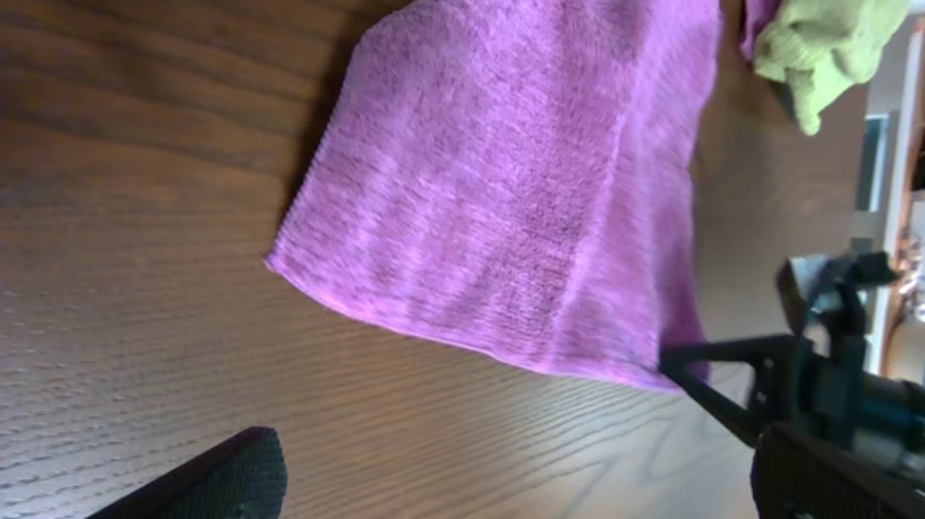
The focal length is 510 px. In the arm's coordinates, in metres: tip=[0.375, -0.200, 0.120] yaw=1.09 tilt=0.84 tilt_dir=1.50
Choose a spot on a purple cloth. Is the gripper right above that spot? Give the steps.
Purple cloth: at (485, 229)
Spot straight below the gripper: (251, 319)
Offset right in the image ≈ 0.102 m
Offset up in the image ≈ 0.029 m
Image right, in the arm's axes = (cos(yaw), sin(yaw)) = (cos(1.09), sin(1.09)) = (0.462, 0.887)
Image up, in the arm's axes = (-sin(yaw), cos(yaw)) = (-0.887, 0.462)
Move = offset right * image right + offset up * image up = 0.102 * (0.462, 0.887) + 0.029 * (-0.887, 0.462) = (0.021, 0.104) m
Goal = tip + move = (0.375, -0.200) + (0.021, 0.104) = (0.396, -0.096) m
Distance to move = sqrt(0.021^2 + 0.104^2) = 0.106 m
Lined up (within 0.02 m)? 0.106 >= 0.02, so no
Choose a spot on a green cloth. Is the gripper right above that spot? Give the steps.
Green cloth: at (818, 46)
Spot straight below the gripper: (251, 319)
Offset right in the image ≈ 0.415 m
Offset up in the image ≈ 0.162 m
Image right, in the arm's axes = (cos(yaw), sin(yaw)) = (cos(1.09), sin(1.09)) = (0.462, 0.887)
Image up, in the arm's axes = (-sin(yaw), cos(yaw)) = (-0.887, 0.462)
Move = offset right * image right + offset up * image up = 0.415 * (0.462, 0.887) + 0.162 * (-0.887, 0.462) = (0.048, 0.443) m
Goal = tip + move = (0.375, -0.200) + (0.048, 0.443) = (0.423, 0.243) m
Distance to move = sqrt(0.048^2 + 0.443^2) = 0.446 m
Lined up (within 0.02 m)? 0.446 >= 0.02, so no
